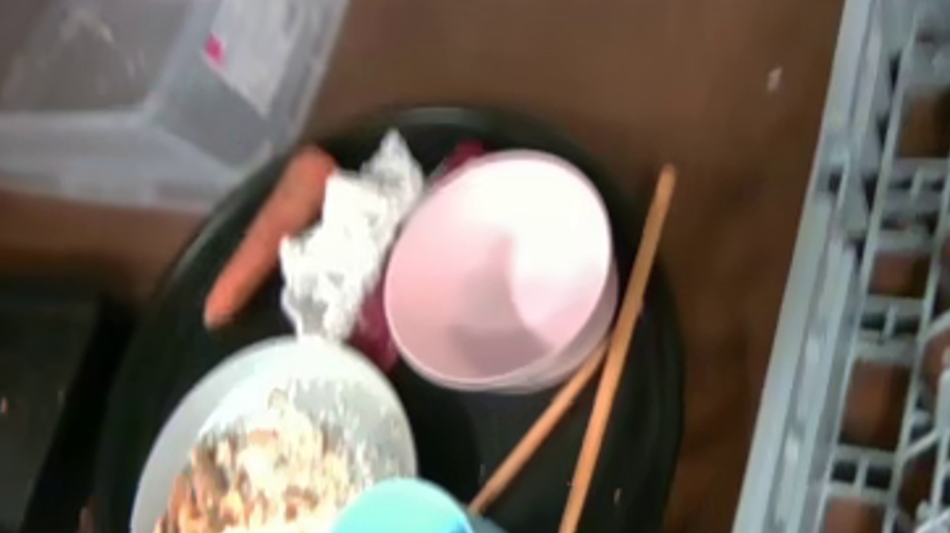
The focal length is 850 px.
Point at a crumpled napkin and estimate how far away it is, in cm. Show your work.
Location: (342, 240)
Edges: (296, 332), (391, 133)
Size in the image = sqrt((391 - 296)^2 + (332 - 133)^2) = 221 px
Actual size: about 13.5 cm
Distance = focal length * actual size / size in the image = 850 * 13.5 / 221 = 51.9 cm
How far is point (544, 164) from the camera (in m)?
0.416
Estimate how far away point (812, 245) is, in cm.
30.3
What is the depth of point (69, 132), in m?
0.513
